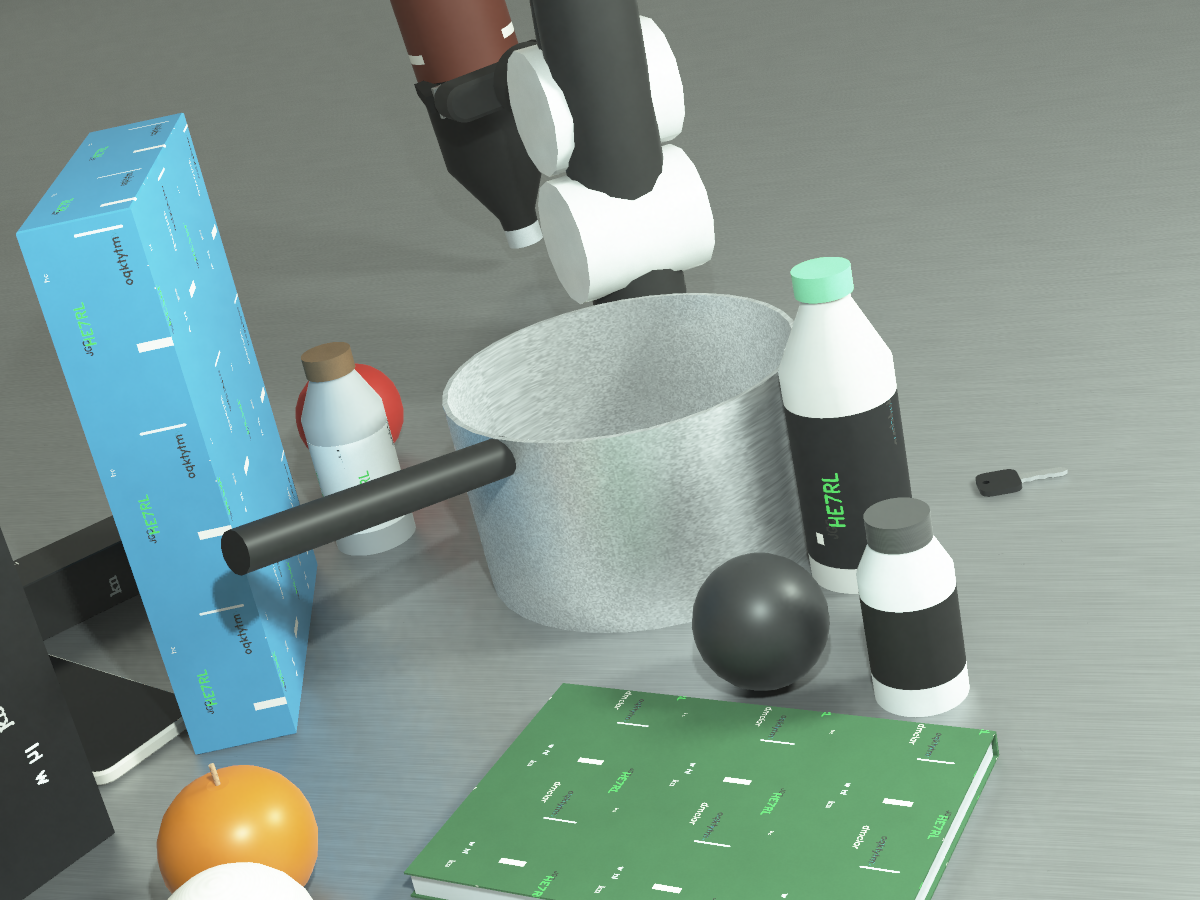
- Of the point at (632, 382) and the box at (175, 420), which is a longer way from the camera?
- The point at (632, 382)
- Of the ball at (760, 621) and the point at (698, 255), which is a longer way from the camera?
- The point at (698, 255)
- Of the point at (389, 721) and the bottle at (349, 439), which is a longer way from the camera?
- The bottle at (349, 439)
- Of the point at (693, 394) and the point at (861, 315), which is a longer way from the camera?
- The point at (693, 394)
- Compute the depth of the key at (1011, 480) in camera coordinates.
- About 1016 millimetres
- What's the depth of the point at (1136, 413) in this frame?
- About 1069 millimetres
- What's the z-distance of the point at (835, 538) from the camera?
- About 933 millimetres
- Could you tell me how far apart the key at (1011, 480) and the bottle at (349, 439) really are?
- About 386 millimetres
